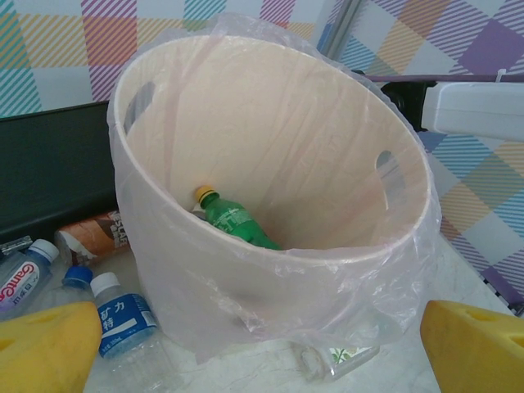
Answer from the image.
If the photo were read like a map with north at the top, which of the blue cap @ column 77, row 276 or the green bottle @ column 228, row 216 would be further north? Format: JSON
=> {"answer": "the green bottle"}
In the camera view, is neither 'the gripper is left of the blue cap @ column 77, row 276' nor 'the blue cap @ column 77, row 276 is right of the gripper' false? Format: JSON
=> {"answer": "no"}
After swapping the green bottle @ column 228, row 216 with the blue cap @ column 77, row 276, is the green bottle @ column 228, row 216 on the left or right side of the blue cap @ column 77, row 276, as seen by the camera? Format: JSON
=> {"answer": "left"}
